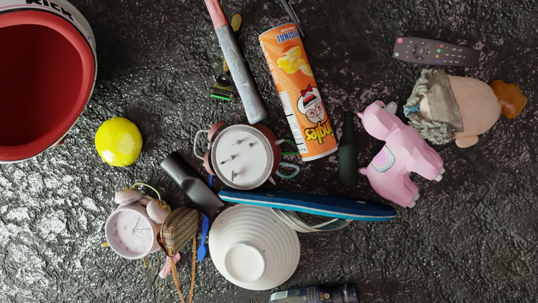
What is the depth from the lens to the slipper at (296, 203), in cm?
63.4
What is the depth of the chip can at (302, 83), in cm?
62.1
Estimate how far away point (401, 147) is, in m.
0.57
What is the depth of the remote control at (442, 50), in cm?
59.2
